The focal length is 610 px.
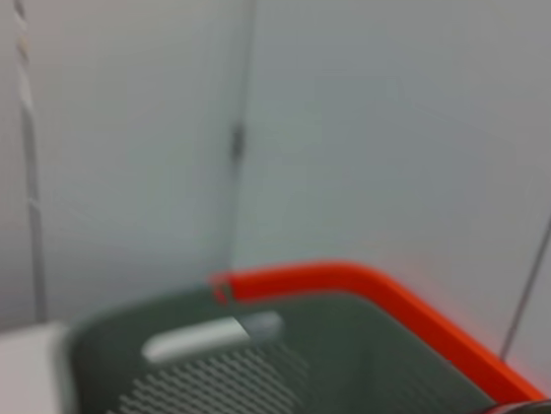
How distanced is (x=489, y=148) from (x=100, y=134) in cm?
43.8

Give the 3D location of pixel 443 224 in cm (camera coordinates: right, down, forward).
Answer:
(12.8, 1.4, 47.2)

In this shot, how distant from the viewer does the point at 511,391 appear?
38.3 cm

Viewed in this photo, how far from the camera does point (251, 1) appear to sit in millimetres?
691

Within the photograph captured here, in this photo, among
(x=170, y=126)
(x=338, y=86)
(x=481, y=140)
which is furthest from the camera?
(x=170, y=126)

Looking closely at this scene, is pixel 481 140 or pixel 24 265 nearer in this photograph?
pixel 481 140

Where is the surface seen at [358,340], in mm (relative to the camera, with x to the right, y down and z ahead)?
(68, 109, 500)

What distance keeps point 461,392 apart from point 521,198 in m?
0.135

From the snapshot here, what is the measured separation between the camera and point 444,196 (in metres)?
0.469

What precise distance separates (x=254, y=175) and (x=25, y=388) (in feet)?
1.130

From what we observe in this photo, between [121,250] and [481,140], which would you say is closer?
[481,140]

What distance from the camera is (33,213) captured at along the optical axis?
0.706 m

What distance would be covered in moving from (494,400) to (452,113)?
20.1 centimetres

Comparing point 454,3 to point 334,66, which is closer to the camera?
point 454,3

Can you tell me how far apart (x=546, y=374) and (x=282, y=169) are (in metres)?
0.368

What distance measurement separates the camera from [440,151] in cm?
46.8

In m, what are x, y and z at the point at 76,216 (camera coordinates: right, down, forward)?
(-0.237, 0.012, 0.729)

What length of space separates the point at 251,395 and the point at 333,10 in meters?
0.351

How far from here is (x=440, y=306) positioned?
47.5cm

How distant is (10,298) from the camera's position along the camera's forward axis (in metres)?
0.744

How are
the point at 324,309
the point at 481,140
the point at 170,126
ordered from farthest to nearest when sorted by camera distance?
the point at 170,126
the point at 324,309
the point at 481,140

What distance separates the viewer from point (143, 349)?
0.431 m

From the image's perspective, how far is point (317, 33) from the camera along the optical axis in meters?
0.601
